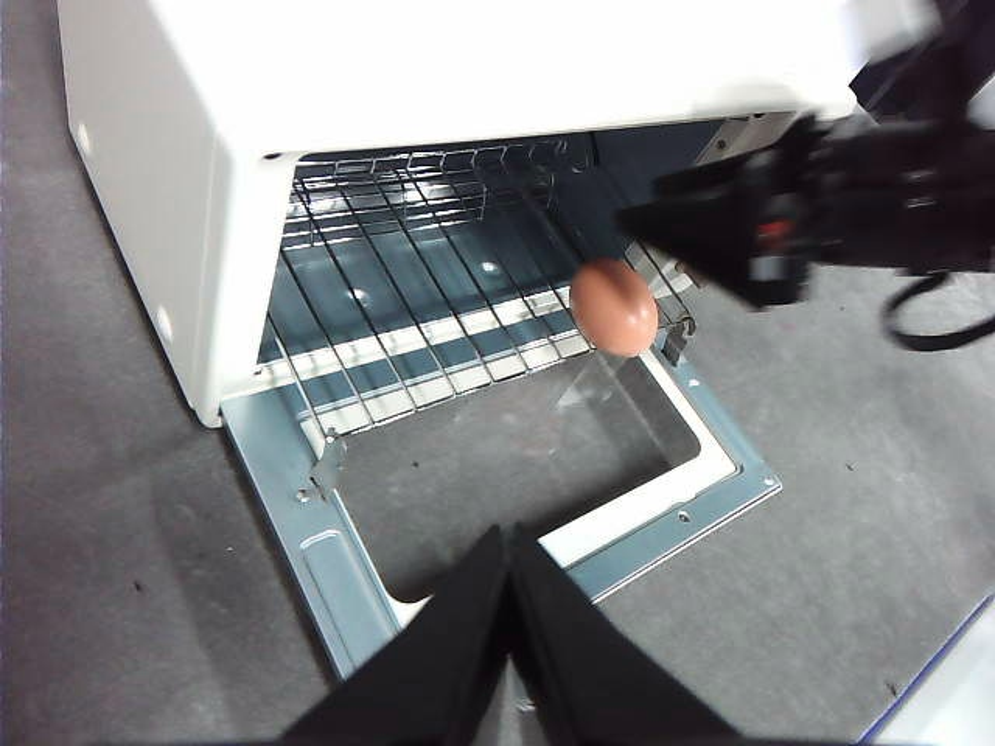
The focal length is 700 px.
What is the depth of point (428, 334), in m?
0.40
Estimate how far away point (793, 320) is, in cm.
63.2
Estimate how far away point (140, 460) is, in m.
0.35
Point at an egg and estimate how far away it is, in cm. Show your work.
Position in the image: (614, 305)
Endpoints: (614, 260), (614, 355)
Size in pixels = 355 - 260 = 95 px
Physical size ≈ 5.4 cm
Depth = focal length * physical size / size in pixels = 700 * 5.4 / 95 = 39.8 cm
